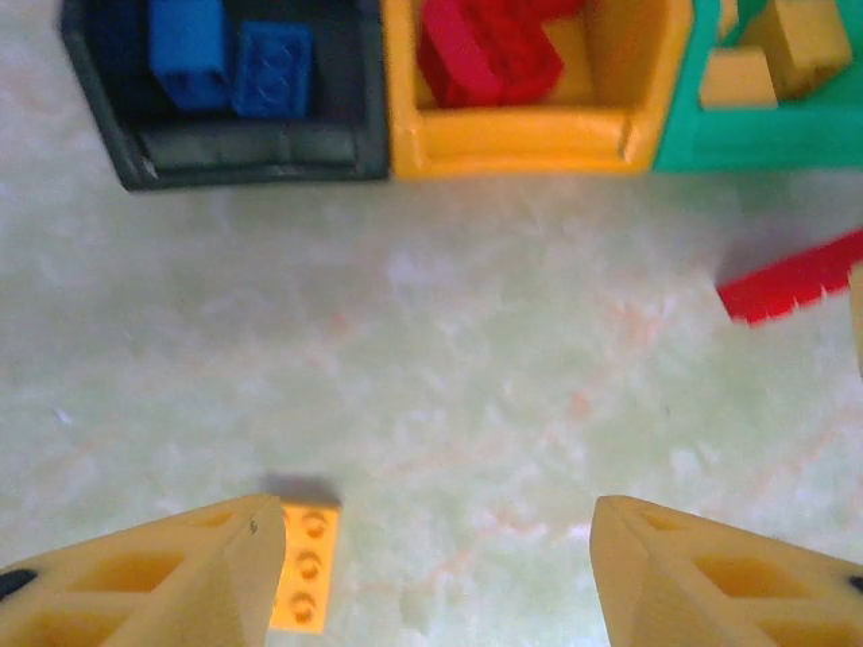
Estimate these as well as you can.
If the robot kept only the right half of the image, would the part of the orange bin at (600,121) still be visible?
a: no b: yes
-> b
Moving the blue brick at (274,68) away from the photo's centre by pushing: which side is the pusher on, right or left?
a: right b: left
-> a
Which half of the photo, left or right, would you crop off to keep the yellow brick at (735,81)?
a: right b: left
-> b
If the camera turned away from the blue brick at (274,68) by mistake, from which edge of the view would the blue brick at (274,68) leave, left or right?
a: left b: right
-> a
